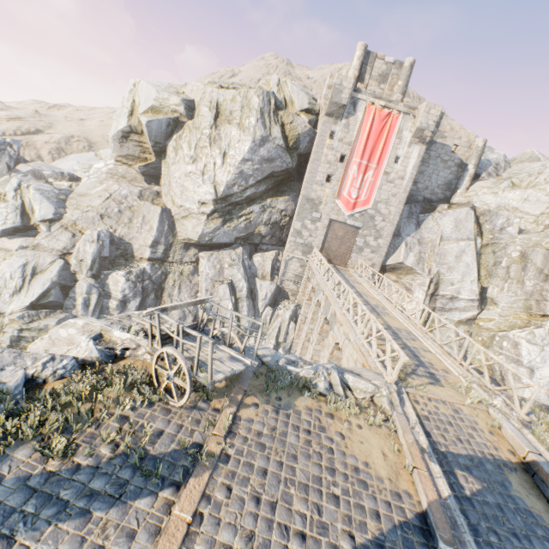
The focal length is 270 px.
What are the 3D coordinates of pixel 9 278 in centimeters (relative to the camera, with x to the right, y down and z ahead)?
(-1839, 27, 1908)

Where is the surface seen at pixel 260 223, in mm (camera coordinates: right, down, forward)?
(-1325, -4776, 25688)

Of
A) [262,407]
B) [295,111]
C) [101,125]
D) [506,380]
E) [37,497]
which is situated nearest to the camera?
[37,497]

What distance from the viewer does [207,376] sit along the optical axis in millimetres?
5125

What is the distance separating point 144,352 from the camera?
6.70 metres

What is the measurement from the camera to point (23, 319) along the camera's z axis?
56.0 ft

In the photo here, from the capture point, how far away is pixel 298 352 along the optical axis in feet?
69.9

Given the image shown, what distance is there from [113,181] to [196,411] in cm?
2744

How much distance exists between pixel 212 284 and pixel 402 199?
729 inches

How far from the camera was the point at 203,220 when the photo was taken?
945 inches

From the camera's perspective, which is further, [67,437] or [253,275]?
[253,275]

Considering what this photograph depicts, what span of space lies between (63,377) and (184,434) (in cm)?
280

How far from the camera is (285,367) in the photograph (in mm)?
7891

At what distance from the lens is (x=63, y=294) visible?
20.4m

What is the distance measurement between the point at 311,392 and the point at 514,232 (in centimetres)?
2708

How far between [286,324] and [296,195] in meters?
12.1

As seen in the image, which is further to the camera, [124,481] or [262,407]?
[262,407]

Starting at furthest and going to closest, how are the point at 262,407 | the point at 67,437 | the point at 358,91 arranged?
the point at 358,91, the point at 262,407, the point at 67,437

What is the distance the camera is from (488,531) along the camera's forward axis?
546 cm

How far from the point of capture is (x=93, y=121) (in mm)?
55406

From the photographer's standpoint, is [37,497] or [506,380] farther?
[506,380]

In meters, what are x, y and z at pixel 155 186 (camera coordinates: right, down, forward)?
(-11.76, -8.70, 27.17)

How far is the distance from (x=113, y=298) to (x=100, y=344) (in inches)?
681
